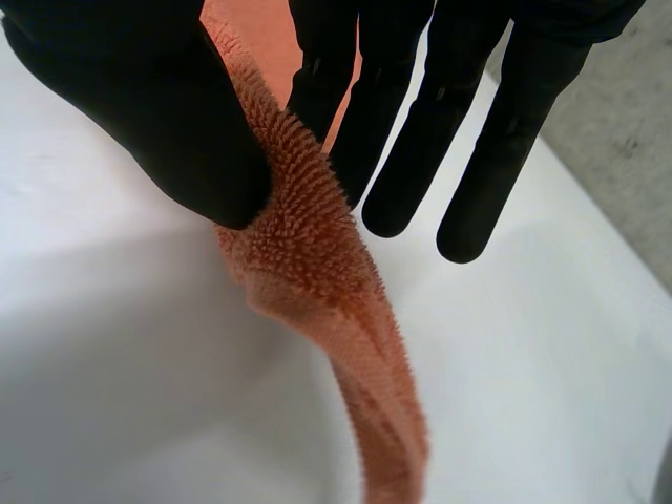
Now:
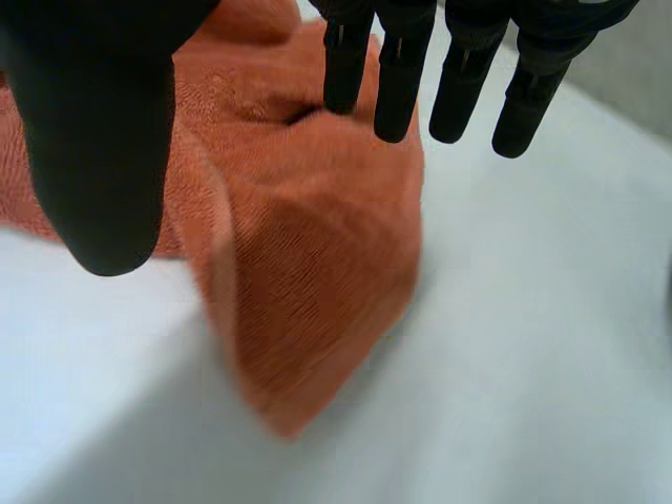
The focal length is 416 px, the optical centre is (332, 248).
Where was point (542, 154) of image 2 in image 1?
[558, 264]
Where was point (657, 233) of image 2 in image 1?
[661, 402]
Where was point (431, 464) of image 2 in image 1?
out of view
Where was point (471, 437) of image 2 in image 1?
out of view
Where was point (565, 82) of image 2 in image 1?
[601, 209]
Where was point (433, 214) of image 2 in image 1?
[414, 273]
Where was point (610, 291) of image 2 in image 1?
[593, 450]
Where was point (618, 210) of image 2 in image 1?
[624, 358]
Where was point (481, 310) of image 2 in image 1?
[428, 411]
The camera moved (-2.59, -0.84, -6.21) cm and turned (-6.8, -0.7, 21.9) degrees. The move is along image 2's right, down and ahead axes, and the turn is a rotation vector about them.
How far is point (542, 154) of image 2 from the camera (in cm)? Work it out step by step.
In image 1: (558, 264)
Lens distortion: small
Without the rotation = (558, 264) rotated by (6.8, 0.7, -21.9) degrees = (548, 127)
Disparity in y = 127 - 154 = -27 px
Pixels from centre = 127 - 248 = -121 px
Depth = (focal length * move down - pixels from centre * move ahead) / disparity = (416 * (-0.84) - (-121) * (-6.21)) / (-27) = (-349.44 - 751.41) / (-27) = -1100.85 / (-27) = 40.8 cm
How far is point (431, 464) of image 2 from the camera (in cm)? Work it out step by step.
In image 1: out of view, so can't triangulate
Depth ≈ 19.6 cm
